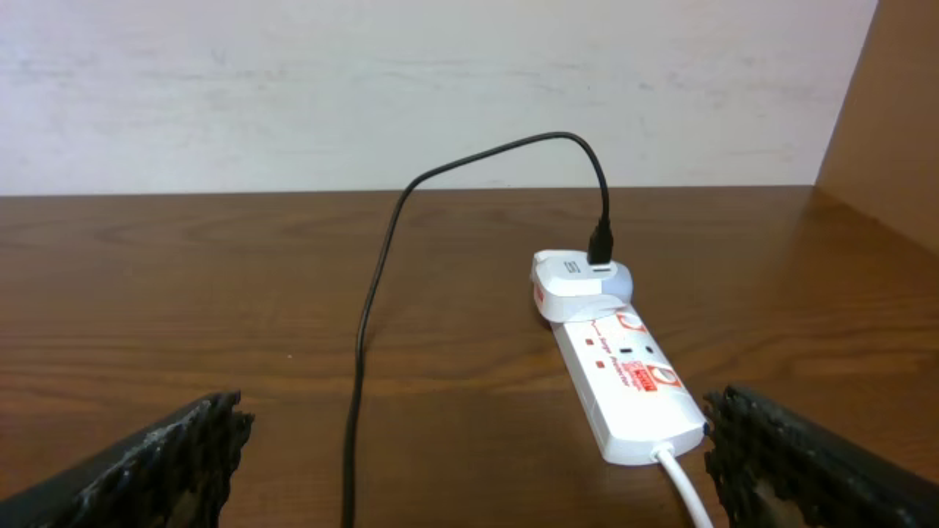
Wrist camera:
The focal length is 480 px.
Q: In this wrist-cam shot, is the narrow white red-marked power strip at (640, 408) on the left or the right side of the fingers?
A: right
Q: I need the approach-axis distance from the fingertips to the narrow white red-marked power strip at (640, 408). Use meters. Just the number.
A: 0.147
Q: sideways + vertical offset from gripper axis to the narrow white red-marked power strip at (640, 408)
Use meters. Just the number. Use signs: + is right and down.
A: 0.102, 0.123
